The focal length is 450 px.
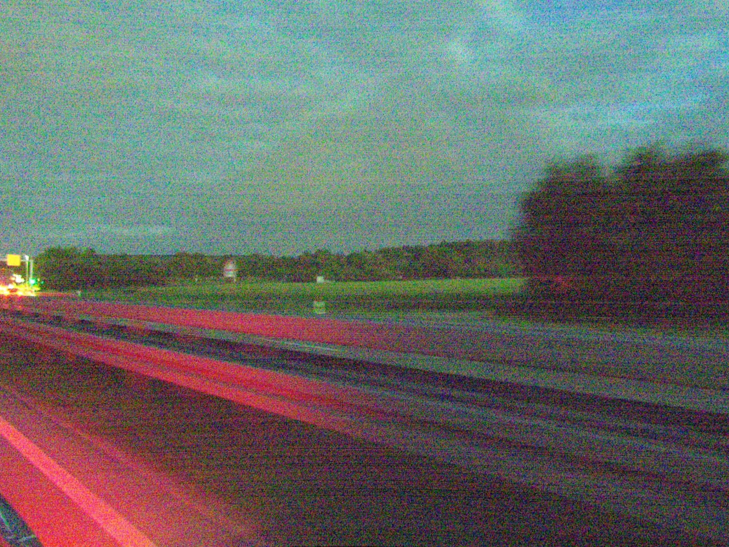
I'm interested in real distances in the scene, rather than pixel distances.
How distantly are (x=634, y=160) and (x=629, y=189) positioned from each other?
7.50 ft

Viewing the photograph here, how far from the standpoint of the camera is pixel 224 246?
2566 cm

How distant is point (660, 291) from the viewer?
17.3 meters

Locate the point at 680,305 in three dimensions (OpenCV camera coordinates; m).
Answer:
(11.30, 1.11, 16.62)

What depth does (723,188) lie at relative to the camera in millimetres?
16410

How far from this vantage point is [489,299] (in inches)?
1151

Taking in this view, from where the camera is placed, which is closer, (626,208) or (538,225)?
(626,208)

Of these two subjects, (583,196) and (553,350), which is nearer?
(553,350)

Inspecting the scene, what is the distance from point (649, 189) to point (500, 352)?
9366 mm

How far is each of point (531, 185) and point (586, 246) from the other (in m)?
3.76

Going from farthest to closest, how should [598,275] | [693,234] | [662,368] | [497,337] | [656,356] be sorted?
[598,275] > [693,234] > [497,337] > [656,356] > [662,368]

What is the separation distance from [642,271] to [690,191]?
3.25m

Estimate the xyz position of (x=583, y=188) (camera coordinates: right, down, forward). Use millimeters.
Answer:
(9346, -3531, 19733)

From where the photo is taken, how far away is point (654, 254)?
16751mm

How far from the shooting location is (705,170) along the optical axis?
16.9 meters

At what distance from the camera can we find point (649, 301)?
18080 millimetres

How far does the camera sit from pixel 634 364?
1068 cm

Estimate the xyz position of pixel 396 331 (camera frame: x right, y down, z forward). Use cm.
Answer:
(127, 227, 1824)

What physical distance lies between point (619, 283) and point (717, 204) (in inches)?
157

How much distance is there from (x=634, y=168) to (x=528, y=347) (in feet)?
32.3

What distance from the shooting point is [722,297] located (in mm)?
16177

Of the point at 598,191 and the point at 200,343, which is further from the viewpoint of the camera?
the point at 598,191

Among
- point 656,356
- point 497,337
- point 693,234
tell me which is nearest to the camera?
point 656,356
